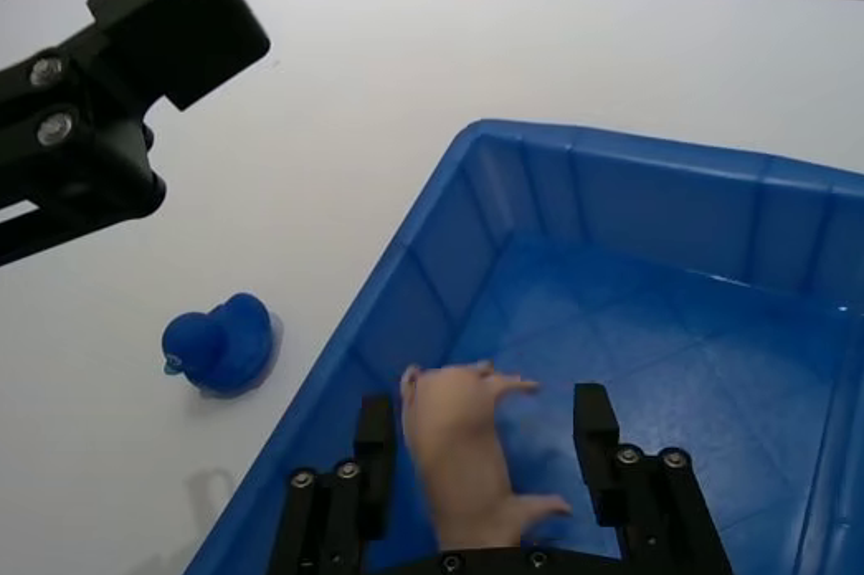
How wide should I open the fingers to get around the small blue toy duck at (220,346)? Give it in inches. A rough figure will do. around 2 inches
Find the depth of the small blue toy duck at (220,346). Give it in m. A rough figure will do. around 0.31 metres
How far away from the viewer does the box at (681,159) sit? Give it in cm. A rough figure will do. around 25 centimetres
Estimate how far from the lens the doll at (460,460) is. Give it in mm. around 224 millimetres
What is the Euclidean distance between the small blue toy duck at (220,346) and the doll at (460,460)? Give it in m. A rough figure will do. around 0.15 metres
